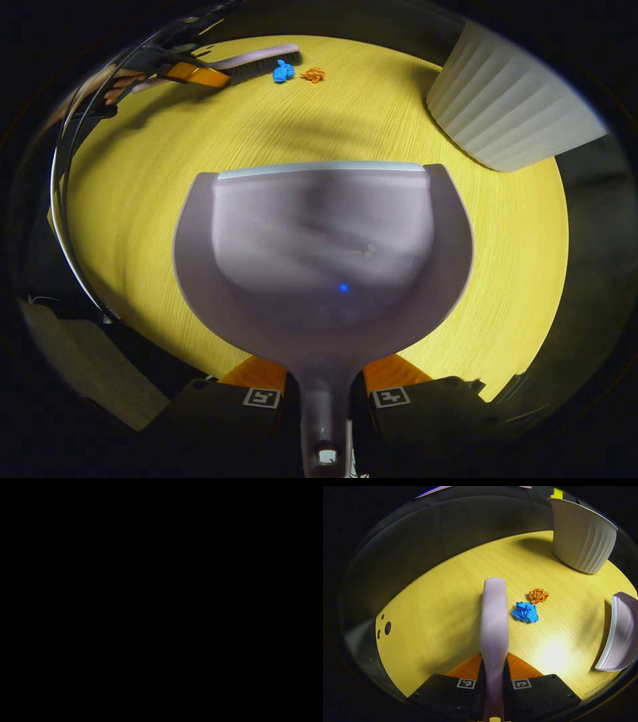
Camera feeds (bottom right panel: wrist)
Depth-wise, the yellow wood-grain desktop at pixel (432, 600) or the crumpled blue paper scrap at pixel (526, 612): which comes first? the crumpled blue paper scrap
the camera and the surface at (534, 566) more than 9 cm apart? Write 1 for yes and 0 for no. 1
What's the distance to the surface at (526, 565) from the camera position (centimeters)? 22.7 cm
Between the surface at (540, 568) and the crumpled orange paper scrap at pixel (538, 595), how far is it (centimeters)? 9.7 cm
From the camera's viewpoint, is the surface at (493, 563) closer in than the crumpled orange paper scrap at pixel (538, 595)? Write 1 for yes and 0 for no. 0
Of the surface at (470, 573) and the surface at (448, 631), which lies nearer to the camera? the surface at (448, 631)
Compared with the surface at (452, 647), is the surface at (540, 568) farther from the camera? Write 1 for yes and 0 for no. 1
